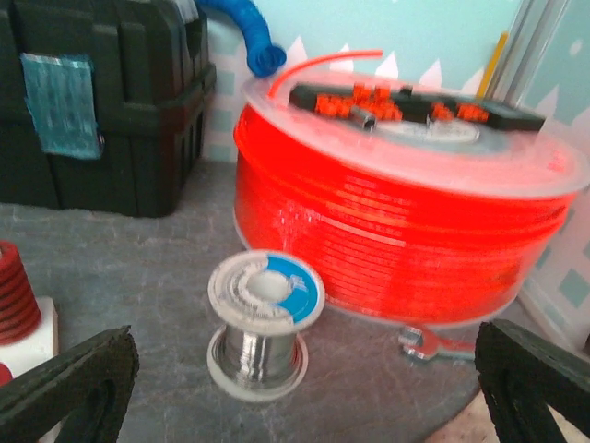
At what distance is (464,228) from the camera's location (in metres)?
0.223

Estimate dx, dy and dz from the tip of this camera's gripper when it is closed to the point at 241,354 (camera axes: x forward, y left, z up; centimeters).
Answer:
(10.5, 2.9, -4.3)

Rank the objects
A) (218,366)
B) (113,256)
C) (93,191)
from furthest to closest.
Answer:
(93,191), (113,256), (218,366)

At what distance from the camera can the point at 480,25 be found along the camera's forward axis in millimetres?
434

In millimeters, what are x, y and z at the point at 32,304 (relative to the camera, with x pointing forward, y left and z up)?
(201, 147, -48)

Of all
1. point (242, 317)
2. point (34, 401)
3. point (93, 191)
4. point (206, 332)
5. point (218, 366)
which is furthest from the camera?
point (93, 191)

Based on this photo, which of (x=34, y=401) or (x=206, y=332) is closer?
(x=34, y=401)

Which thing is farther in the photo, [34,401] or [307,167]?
[307,167]

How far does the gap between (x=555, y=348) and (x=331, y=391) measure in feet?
0.551

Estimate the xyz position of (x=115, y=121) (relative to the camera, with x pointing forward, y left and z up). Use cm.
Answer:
(26.4, 13.1, 7.3)

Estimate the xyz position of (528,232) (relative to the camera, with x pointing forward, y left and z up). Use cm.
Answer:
(23.9, -15.9, -0.8)

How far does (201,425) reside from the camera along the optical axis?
0.620ft

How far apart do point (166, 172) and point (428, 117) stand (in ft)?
0.755

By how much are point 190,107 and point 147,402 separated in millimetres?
226

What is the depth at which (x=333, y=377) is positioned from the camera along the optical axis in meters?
0.225

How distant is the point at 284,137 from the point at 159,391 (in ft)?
0.566

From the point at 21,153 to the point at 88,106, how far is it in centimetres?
8.3

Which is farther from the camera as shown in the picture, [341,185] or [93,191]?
[93,191]

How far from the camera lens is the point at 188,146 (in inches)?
14.91

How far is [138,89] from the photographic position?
0.257m

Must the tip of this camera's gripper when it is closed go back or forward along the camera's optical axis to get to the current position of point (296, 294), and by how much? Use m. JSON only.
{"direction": "forward", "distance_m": 0.101}

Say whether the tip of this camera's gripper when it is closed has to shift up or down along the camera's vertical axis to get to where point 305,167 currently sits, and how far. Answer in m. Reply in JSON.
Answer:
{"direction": "up", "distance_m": 0.067}

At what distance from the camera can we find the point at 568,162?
0.274m

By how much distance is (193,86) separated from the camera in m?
0.324

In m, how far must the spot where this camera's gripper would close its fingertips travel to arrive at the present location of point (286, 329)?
0.084

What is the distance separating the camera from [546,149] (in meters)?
0.296
